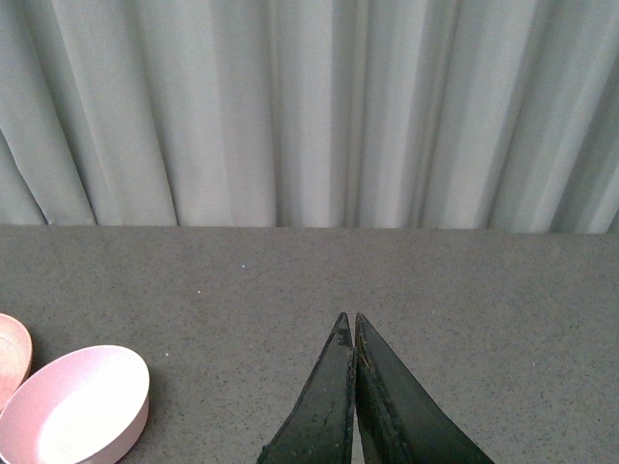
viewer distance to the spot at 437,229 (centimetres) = 67.2
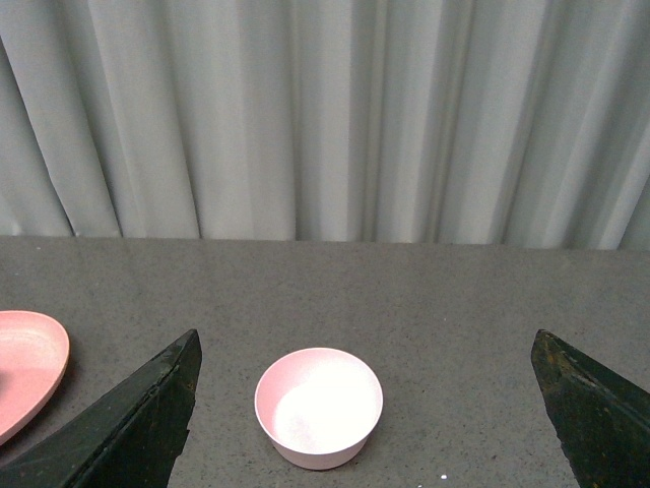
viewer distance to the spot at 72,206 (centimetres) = 69.4
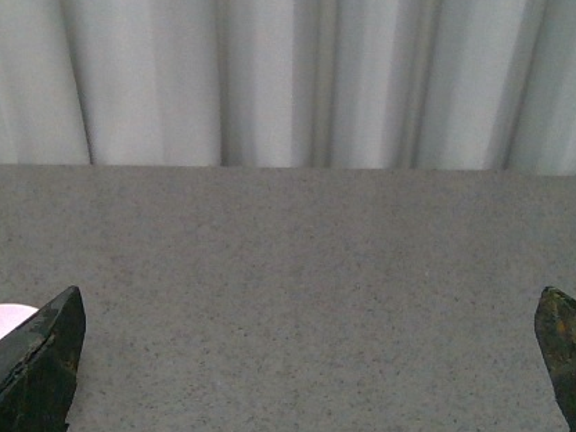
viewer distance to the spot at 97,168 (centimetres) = 70.4
